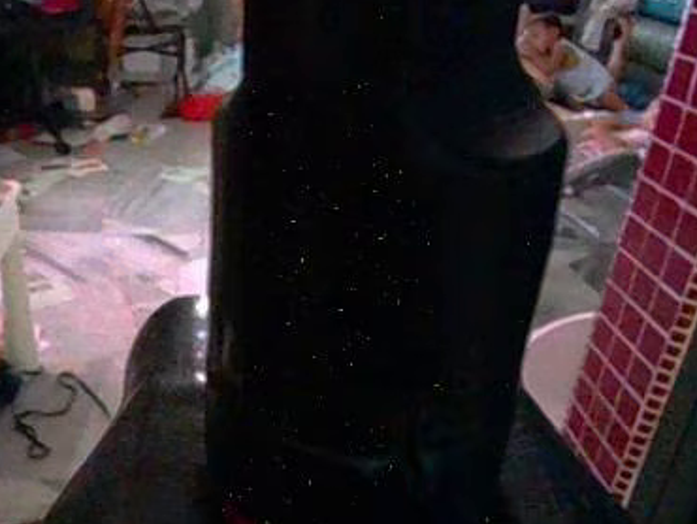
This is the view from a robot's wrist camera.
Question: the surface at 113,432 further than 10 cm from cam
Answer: no

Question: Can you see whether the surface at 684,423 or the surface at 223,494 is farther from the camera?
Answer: surface at 684,423

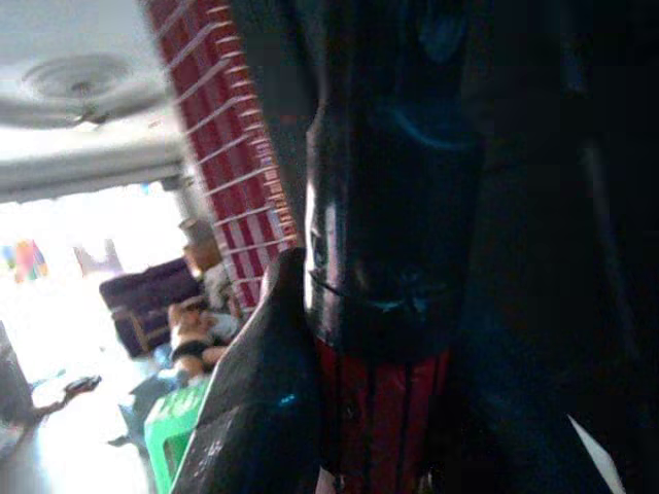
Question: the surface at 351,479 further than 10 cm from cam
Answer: no

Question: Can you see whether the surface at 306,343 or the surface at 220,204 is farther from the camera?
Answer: surface at 220,204

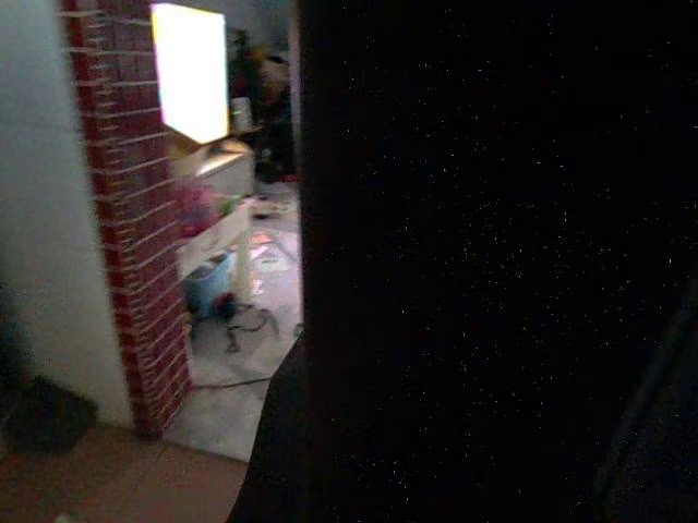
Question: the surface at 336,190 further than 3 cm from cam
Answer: yes

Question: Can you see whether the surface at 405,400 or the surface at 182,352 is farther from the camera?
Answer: surface at 182,352

